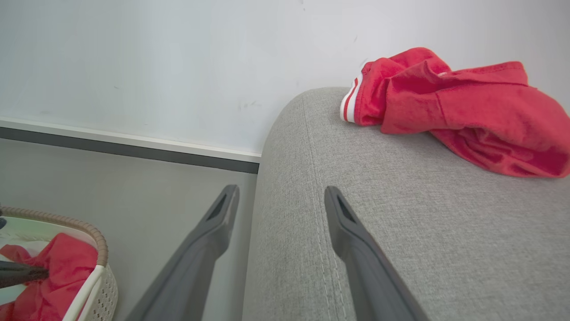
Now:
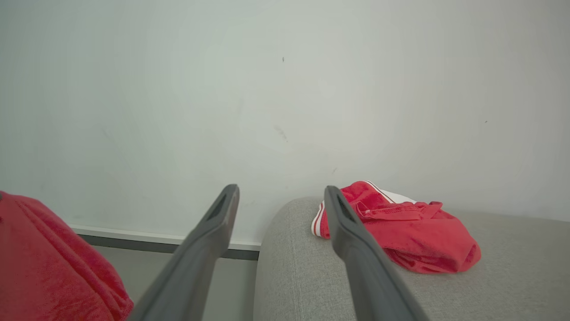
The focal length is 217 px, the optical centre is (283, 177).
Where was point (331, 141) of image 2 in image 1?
[366, 14]
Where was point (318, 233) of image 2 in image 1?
[350, 118]
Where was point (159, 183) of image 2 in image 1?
[132, 67]
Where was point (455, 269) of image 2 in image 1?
[559, 171]
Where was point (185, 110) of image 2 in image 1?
out of view
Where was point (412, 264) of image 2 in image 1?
[497, 159]
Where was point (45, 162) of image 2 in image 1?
out of view
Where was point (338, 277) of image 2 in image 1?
[382, 170]
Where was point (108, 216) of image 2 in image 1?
[78, 112]
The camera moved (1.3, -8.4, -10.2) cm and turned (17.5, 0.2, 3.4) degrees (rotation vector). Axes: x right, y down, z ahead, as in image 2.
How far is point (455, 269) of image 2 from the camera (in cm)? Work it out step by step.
In image 1: (559, 171)
Lens distortion: too large to triangulate
Estimated depth ~ 25.9 cm
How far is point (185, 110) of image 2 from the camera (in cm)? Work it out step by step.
In image 1: out of view, so can't triangulate
Estimated depth ~ 50.9 cm
